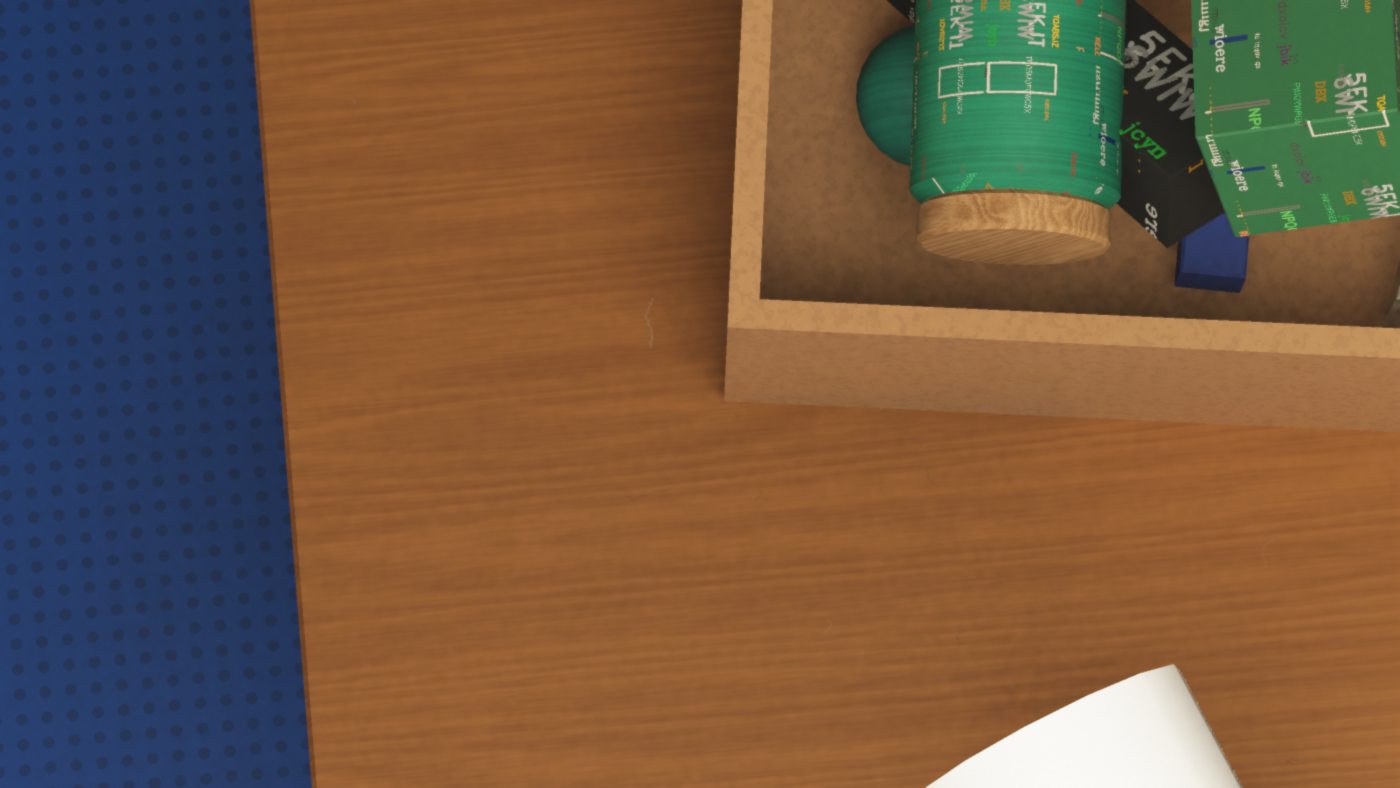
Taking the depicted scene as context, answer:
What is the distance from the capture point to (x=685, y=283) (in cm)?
209.5

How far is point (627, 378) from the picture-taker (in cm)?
208.6

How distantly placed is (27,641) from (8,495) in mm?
77

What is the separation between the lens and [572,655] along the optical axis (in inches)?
81.15

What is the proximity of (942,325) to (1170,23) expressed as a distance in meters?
0.216

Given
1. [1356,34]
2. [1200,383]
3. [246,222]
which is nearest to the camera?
[1356,34]

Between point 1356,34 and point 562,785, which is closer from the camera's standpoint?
point 1356,34

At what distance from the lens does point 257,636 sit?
107.17 inches

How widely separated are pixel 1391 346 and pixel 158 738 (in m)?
0.932

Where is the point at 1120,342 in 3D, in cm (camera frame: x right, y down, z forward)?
(15.5, -1.9, 196.7)

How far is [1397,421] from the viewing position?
2.066 m

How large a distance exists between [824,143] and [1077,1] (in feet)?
0.585

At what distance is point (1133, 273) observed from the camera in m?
2.094

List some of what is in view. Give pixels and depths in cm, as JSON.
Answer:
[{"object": "jar", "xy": [1017, 128], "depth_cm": 194.5}]

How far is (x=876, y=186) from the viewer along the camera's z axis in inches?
82.74

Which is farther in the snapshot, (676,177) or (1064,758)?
(676,177)

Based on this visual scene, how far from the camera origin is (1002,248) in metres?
1.981

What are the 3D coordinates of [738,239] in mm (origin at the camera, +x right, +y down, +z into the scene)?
(14, -57, 1975)
